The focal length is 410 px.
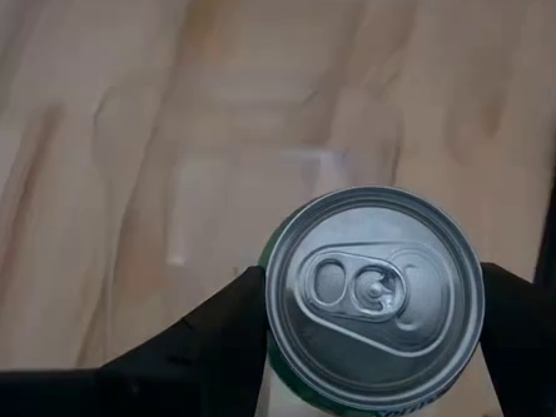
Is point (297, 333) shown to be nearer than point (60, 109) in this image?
Yes

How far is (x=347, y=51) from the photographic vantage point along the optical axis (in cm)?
34.5

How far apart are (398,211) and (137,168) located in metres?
0.276

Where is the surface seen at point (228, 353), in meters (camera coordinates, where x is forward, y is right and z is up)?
(0.070, -0.008, -0.025)

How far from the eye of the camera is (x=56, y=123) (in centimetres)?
34.4

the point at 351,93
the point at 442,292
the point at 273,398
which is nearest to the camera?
the point at 442,292

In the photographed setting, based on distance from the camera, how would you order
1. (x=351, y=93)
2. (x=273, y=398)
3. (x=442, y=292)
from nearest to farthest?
(x=442, y=292) → (x=273, y=398) → (x=351, y=93)

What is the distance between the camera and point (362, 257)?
100 mm

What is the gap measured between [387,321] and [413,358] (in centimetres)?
1.0

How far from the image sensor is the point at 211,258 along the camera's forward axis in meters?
0.327

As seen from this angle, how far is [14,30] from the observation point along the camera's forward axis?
1.162 ft

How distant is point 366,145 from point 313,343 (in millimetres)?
262

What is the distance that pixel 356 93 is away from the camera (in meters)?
0.341

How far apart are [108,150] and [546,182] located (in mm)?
367

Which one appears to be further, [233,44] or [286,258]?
[233,44]

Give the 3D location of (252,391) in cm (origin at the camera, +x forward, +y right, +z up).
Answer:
(8.6, -0.5, -3.9)

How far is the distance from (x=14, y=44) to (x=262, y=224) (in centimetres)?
24.8

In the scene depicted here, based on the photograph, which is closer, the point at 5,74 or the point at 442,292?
the point at 442,292

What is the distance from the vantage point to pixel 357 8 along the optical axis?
0.350m

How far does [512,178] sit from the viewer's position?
1.077 feet

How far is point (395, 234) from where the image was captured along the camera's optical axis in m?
0.101

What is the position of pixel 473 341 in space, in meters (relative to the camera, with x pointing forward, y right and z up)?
(0.088, 0.045, -0.030)

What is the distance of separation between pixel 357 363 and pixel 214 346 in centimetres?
4.2
